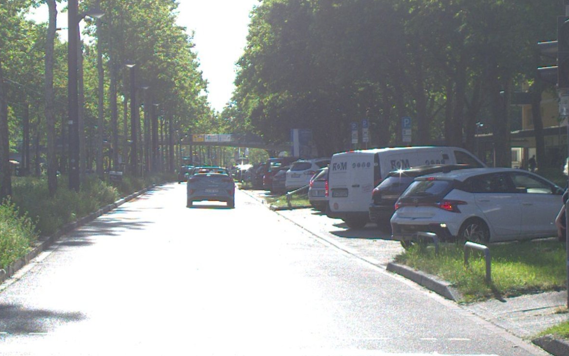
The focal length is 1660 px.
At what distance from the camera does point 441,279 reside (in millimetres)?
21865

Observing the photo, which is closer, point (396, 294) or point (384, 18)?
point (396, 294)

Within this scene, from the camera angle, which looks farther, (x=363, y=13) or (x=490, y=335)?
(x=363, y=13)

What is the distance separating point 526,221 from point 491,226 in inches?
31.3

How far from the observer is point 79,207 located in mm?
38541

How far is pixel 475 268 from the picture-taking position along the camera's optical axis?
69.3 ft

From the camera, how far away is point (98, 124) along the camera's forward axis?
5768cm

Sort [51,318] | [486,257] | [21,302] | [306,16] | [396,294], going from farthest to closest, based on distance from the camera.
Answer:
1. [306,16]
2. [486,257]
3. [396,294]
4. [21,302]
5. [51,318]

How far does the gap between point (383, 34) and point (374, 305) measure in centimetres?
5045

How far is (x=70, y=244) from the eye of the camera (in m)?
30.1

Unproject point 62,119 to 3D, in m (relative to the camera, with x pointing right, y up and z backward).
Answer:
(-6.13, 1.61, -45.55)

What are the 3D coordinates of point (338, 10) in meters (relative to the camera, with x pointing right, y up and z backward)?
(2.37, 7.30, -72.99)

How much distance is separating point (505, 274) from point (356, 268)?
5.27m

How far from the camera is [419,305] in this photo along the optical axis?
1845 centimetres

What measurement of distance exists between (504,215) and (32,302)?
12670 millimetres

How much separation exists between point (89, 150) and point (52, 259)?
2700cm

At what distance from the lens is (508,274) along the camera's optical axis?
2026cm

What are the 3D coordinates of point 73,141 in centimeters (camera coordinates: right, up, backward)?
(-587, 102, -4591)

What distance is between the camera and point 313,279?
2240cm

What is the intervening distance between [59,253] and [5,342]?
1291 cm

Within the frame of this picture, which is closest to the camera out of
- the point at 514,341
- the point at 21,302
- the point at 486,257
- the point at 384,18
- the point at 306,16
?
the point at 514,341

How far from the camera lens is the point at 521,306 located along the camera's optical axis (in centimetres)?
1816
